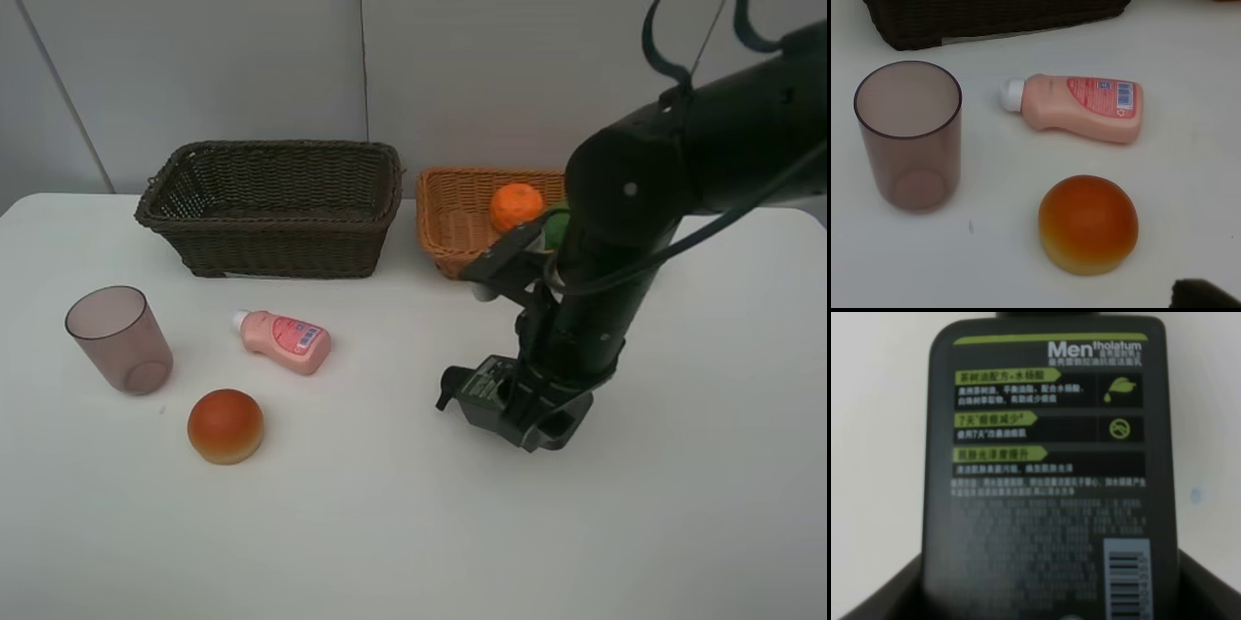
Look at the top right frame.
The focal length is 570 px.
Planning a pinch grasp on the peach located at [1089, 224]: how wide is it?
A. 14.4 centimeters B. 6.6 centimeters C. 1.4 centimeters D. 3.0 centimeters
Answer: B
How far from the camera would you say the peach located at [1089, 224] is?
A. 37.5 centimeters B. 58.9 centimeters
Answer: A
